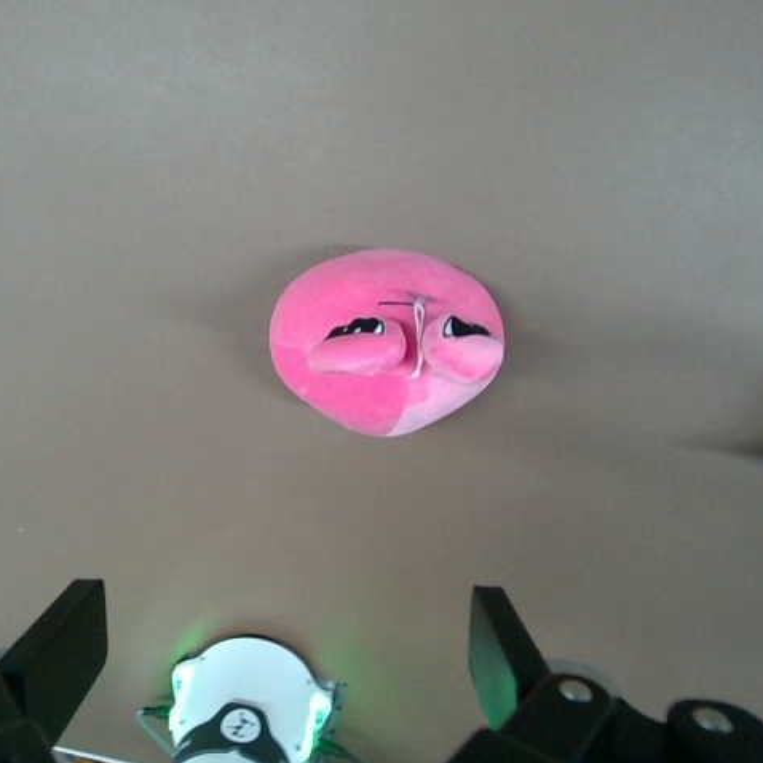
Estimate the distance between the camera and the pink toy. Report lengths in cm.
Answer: approx. 39.2 cm
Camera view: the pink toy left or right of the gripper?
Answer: right
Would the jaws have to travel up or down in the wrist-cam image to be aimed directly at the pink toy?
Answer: up
